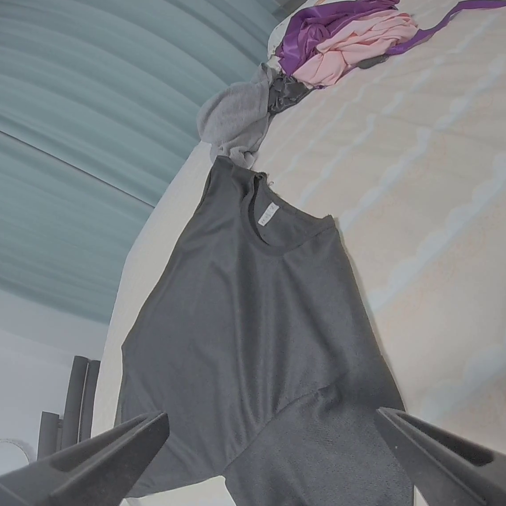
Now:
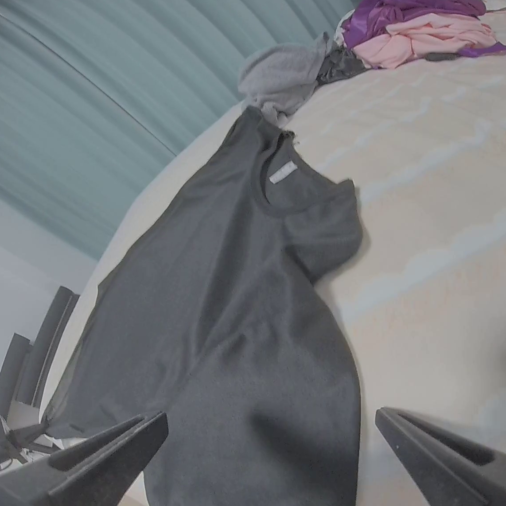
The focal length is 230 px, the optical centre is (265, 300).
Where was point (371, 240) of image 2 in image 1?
[356, 264]
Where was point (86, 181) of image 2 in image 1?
[75, 251]
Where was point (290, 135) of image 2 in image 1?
[263, 176]
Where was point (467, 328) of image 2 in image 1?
[441, 314]
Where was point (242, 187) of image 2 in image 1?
[236, 234]
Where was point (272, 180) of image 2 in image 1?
[261, 223]
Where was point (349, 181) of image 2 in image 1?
[329, 216]
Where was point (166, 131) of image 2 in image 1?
[139, 185]
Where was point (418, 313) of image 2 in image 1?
[404, 312]
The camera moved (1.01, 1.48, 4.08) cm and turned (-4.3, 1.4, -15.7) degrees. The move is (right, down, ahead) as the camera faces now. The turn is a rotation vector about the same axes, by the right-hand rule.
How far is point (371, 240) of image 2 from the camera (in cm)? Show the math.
Same point in image 1: (356, 264)
Lens distortion: too large to triangulate
Depth ≈ 13.0 cm
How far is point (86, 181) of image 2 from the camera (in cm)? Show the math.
Same point in image 1: (75, 251)
Lens distortion: too large to triangulate
Depth ≈ 150.1 cm
